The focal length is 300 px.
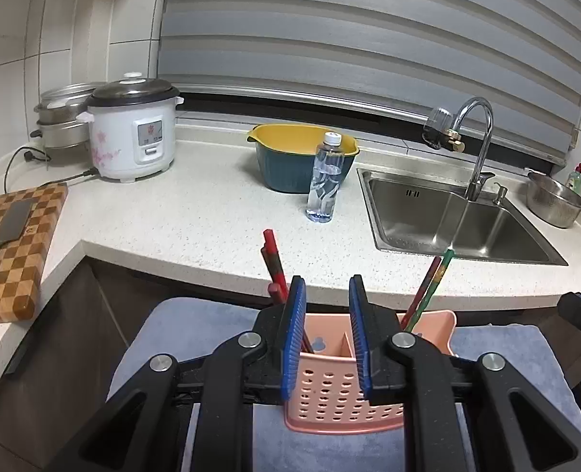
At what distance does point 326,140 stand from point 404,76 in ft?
1.675

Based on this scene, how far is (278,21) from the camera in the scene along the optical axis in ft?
2.393

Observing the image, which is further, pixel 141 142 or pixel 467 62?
pixel 467 62

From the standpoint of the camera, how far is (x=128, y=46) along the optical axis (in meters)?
0.758

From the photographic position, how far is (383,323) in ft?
0.310

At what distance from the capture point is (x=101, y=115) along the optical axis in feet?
1.746

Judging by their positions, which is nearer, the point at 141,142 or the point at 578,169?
the point at 141,142

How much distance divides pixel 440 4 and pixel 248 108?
742mm

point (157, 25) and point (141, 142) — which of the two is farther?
point (157, 25)

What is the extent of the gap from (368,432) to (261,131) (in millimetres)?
705

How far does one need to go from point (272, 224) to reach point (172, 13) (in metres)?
0.811

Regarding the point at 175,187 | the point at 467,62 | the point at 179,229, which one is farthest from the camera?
the point at 467,62

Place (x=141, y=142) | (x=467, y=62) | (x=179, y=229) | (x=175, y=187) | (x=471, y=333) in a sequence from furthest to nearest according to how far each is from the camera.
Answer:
1. (x=467, y=62)
2. (x=175, y=187)
3. (x=141, y=142)
4. (x=179, y=229)
5. (x=471, y=333)

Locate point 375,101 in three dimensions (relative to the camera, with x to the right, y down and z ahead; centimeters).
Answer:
(26.5, -43.0, 84.7)

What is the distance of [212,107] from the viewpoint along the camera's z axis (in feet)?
3.095

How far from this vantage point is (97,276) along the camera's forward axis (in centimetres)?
52.9

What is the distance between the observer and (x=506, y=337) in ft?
1.344

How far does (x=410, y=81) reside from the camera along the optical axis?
0.792 metres

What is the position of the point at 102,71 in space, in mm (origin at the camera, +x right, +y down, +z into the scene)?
(-706, -557, 788)

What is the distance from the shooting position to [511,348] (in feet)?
1.269

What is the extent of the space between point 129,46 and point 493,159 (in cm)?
143.2

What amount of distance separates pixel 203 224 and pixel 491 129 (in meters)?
0.812

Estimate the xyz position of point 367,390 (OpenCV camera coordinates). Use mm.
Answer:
(20, 43, 71)
